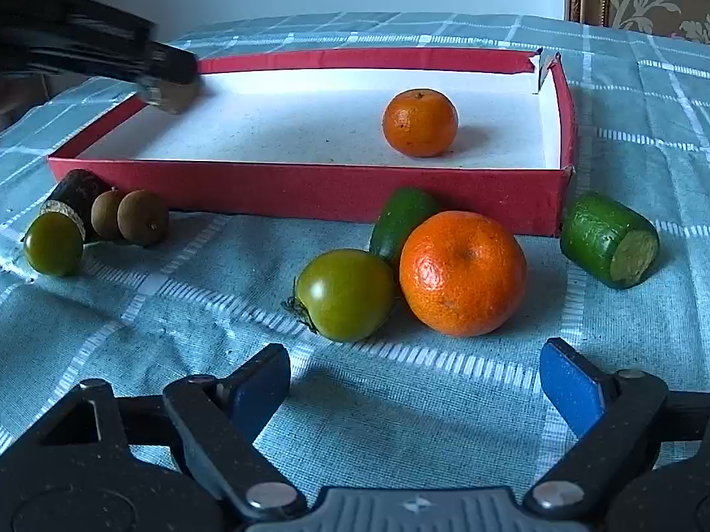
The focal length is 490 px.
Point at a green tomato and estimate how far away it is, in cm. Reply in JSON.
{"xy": [346, 290], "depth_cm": 15.8}
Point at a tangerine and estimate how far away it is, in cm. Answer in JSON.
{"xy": [462, 266], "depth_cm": 15.6}
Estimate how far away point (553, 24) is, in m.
0.567
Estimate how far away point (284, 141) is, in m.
0.303
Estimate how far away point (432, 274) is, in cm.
15.7
